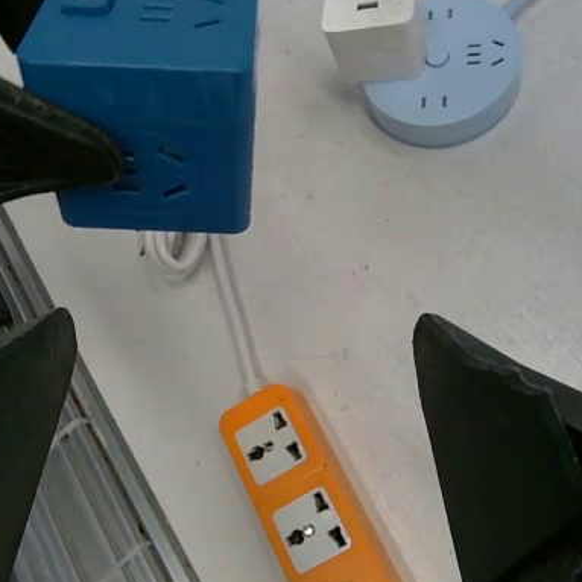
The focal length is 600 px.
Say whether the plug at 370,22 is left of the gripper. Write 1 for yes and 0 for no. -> 0
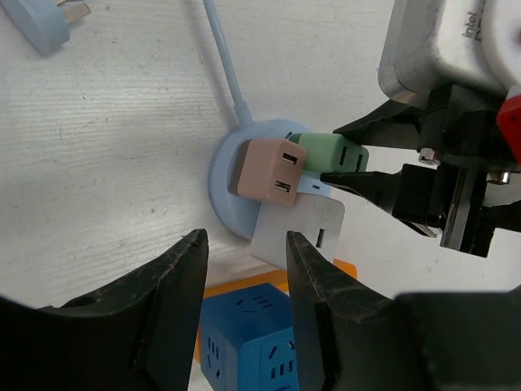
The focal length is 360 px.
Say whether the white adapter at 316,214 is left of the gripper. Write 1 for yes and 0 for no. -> 0
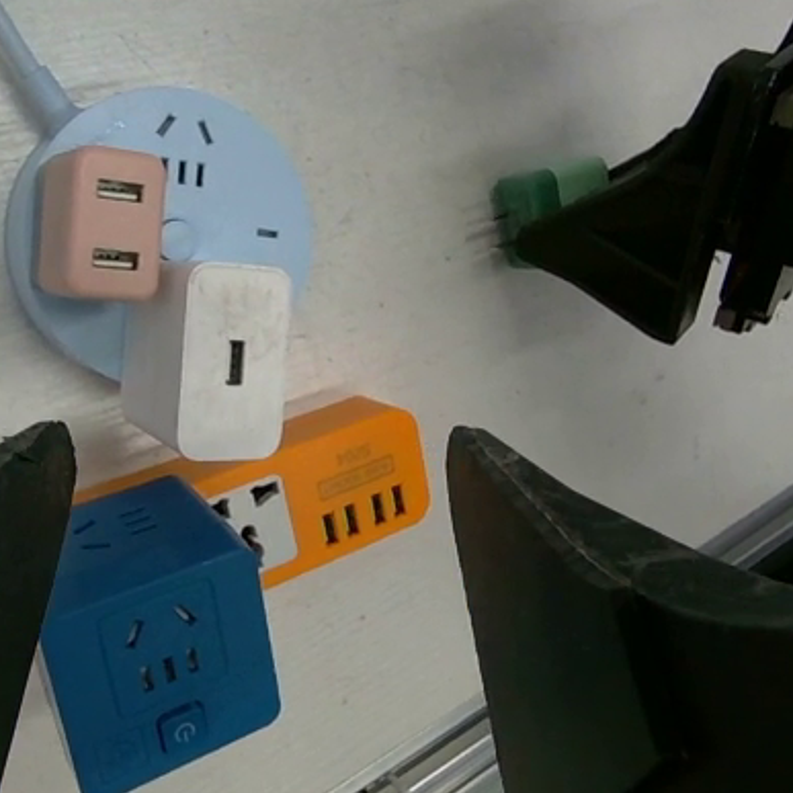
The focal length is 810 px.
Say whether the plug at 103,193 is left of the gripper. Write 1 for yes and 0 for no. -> 1
